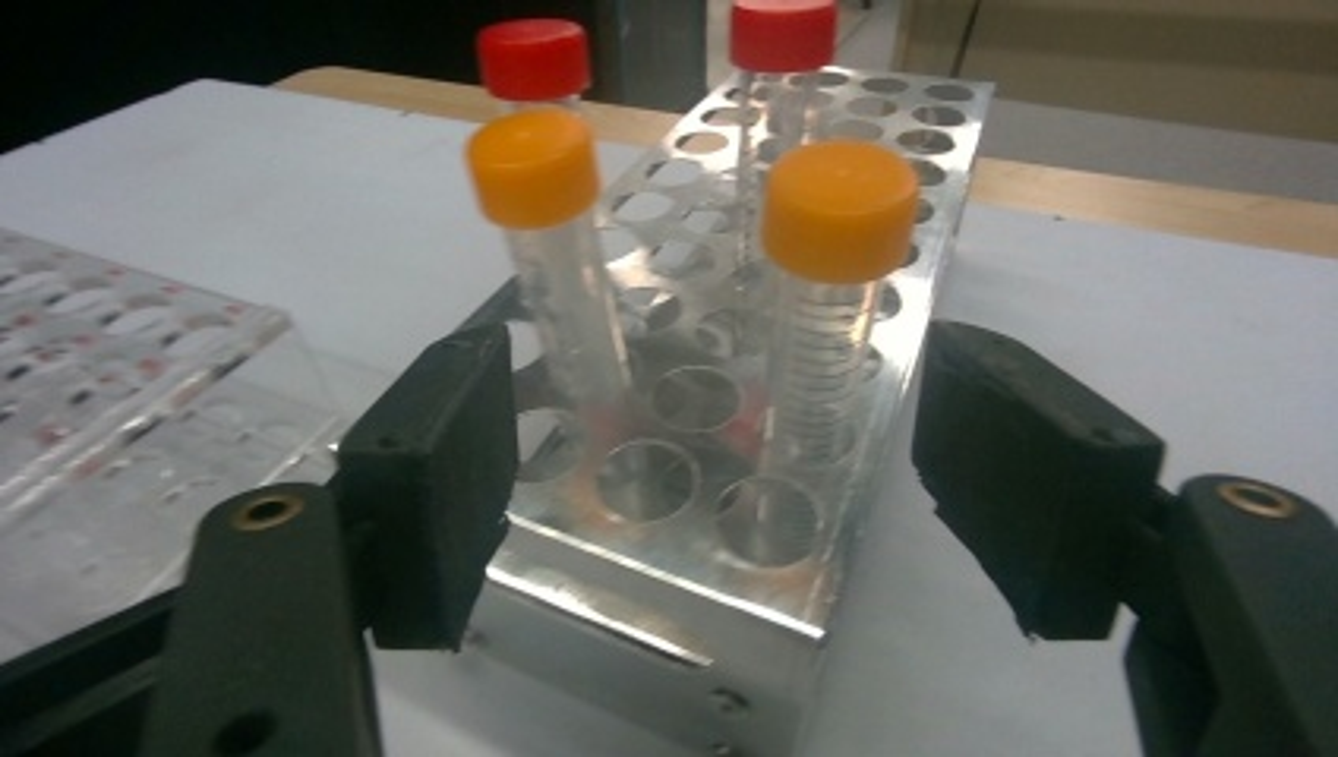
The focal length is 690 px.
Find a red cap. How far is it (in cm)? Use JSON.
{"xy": [531, 48], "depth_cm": 12.9}
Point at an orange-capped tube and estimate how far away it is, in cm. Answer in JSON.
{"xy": [844, 187], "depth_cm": 9.2}
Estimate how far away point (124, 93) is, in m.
0.793
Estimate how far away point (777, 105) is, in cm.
13.9
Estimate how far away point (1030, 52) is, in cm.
127.5
